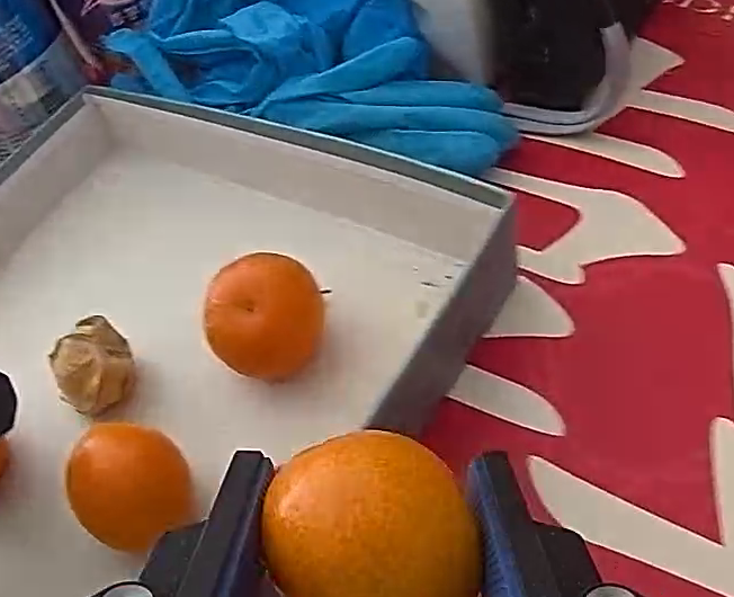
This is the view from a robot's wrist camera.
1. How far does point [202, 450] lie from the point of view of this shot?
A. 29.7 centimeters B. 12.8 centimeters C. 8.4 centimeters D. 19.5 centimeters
D. 19.5 centimeters
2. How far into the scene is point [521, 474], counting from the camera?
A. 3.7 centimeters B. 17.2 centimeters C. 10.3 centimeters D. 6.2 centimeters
B. 17.2 centimeters
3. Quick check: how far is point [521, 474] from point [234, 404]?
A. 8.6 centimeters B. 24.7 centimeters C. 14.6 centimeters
A. 8.6 centimeters
